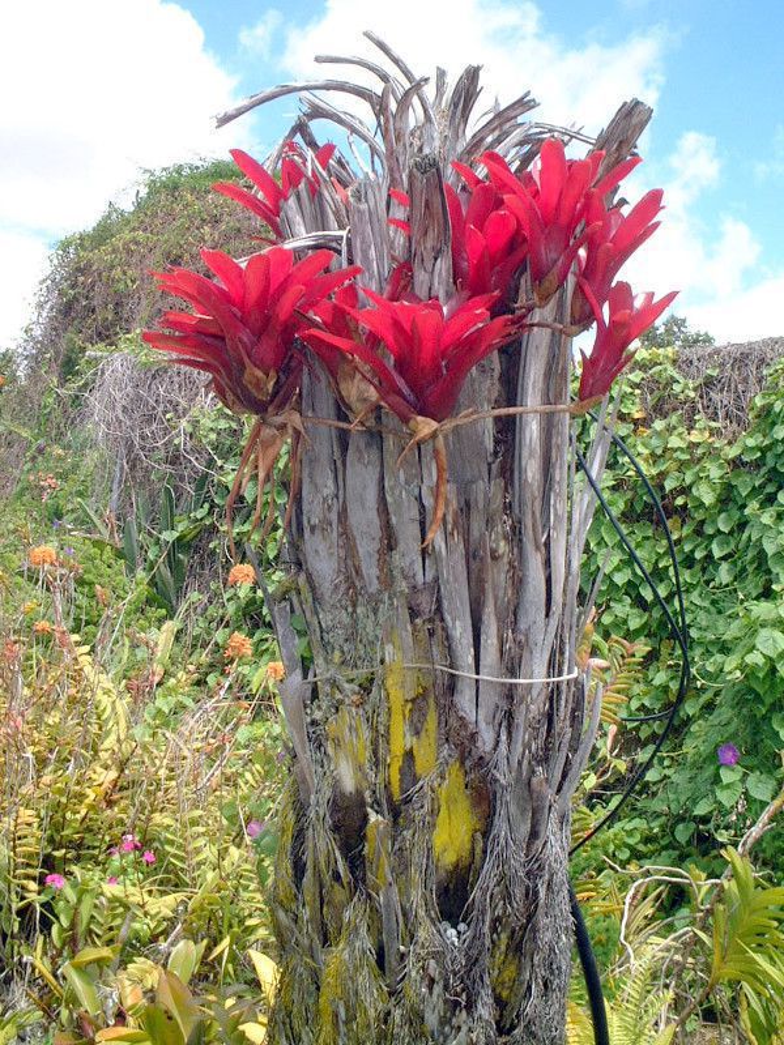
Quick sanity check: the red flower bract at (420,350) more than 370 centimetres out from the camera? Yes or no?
no
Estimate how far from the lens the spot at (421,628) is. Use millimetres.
2120 millimetres
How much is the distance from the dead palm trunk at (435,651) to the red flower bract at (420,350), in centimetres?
49.1 centimetres
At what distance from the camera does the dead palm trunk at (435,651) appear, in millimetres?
2123 millimetres
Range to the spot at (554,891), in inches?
88.9 inches
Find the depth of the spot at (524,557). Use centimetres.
214.5 centimetres
